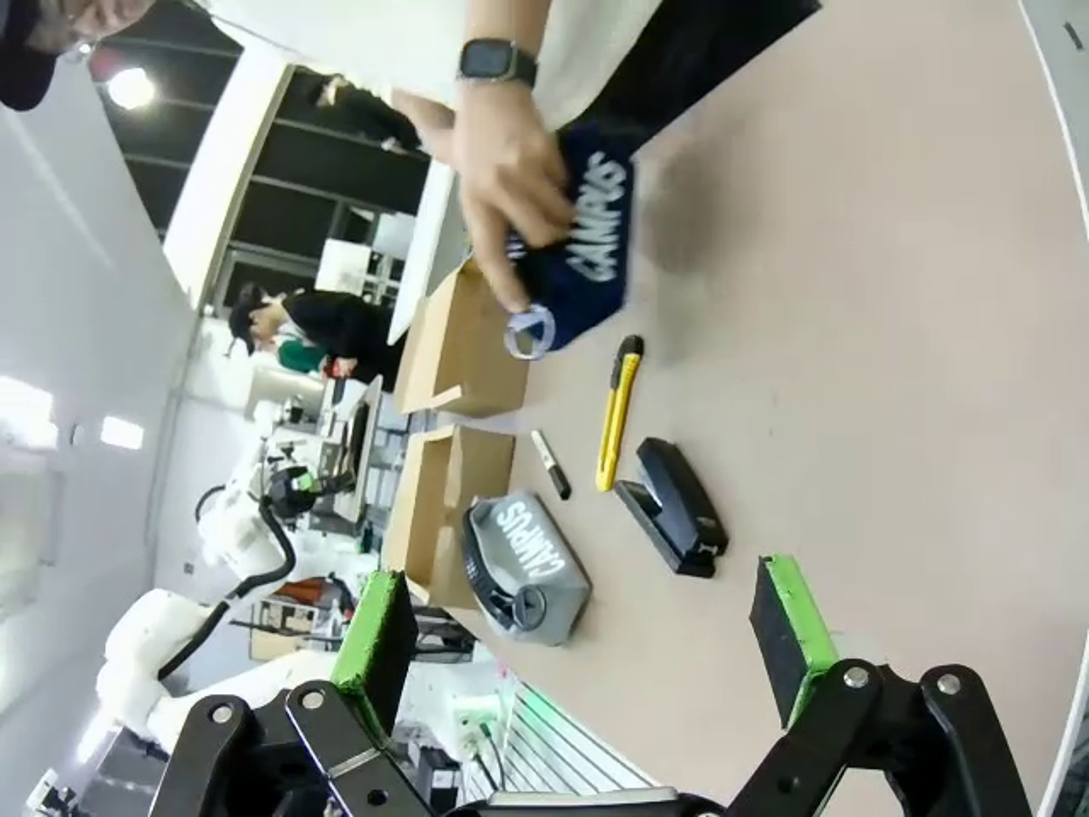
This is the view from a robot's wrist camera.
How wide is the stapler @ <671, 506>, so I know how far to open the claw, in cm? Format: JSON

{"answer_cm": 5.2}

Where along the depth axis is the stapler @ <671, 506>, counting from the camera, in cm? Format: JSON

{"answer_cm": 43.1}

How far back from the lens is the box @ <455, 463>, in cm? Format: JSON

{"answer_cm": 80.3}

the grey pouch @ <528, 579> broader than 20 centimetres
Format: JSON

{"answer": false}

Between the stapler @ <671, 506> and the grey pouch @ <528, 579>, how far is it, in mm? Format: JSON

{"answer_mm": 191}

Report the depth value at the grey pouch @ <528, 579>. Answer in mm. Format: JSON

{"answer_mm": 566}

